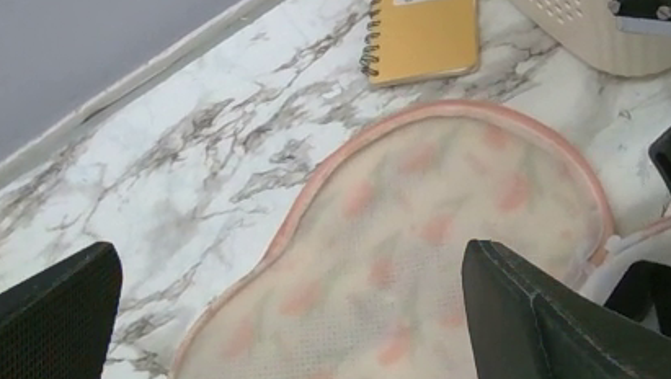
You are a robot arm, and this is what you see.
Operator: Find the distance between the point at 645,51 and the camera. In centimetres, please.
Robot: approx. 42.1 centimetres
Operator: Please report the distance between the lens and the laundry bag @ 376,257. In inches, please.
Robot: approx. 17.8 inches
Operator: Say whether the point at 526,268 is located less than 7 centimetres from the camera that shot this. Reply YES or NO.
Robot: NO
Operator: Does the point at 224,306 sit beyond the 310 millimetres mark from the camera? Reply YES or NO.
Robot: YES
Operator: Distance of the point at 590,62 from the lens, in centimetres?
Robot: approx. 45.3 centimetres
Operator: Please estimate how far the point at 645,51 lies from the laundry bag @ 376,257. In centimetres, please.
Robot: approx. 20.5 centimetres
